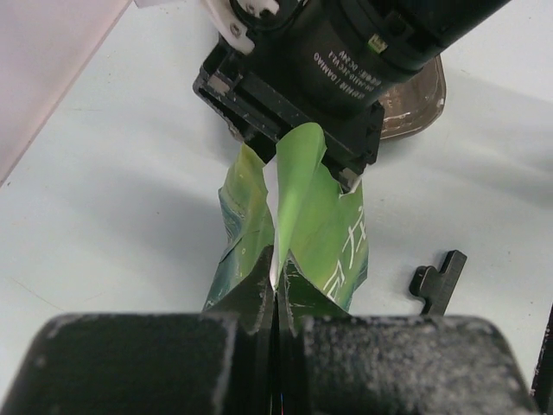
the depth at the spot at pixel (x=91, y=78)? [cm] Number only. 51.6
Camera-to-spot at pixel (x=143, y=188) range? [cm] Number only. 45.4
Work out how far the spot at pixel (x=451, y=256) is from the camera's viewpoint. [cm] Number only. 37.9
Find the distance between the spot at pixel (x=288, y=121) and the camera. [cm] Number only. 16.6
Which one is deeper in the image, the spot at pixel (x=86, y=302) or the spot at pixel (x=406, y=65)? spot at pixel (x=86, y=302)
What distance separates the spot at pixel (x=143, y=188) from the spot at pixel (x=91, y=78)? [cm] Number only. 21.3
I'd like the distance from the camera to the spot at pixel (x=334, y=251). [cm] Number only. 17.2
